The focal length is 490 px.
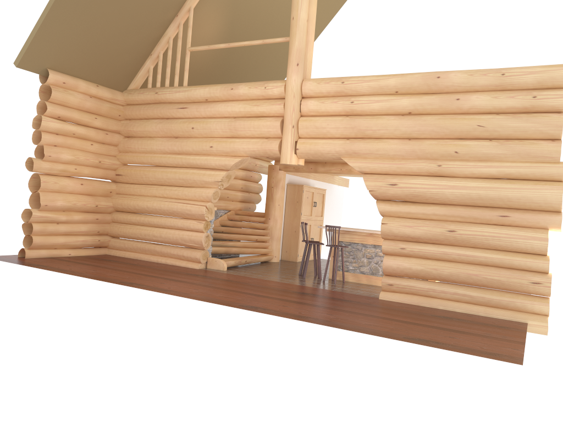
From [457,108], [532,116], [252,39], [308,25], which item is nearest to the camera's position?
[532,116]

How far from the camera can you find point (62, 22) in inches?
418

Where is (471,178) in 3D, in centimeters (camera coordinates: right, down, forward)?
(351, -59, 901)

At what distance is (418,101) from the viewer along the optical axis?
948cm

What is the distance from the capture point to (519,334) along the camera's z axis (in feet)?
24.3

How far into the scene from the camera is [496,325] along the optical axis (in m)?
7.93

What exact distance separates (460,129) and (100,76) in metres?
8.77

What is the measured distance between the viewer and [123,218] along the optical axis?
12952mm

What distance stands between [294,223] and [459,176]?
6.84 meters

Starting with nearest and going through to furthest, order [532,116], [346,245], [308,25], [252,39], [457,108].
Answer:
[532,116], [457,108], [308,25], [346,245], [252,39]

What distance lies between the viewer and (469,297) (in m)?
8.86

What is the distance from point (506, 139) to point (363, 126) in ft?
8.79

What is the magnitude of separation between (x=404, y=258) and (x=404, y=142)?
7.48ft

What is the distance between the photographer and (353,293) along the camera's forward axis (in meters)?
9.95

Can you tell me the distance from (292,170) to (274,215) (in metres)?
1.44

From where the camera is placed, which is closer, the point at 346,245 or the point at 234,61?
the point at 346,245

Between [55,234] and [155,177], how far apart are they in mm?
2767

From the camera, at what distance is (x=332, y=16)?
1692 cm

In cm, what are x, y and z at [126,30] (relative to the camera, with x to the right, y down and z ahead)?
(-376, -439, 1185)

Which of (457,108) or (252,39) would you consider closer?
(457,108)

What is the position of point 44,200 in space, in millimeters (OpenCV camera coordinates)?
(-5499, -249, 11327)

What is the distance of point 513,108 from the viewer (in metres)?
8.74

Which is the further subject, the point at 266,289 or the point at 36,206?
the point at 36,206
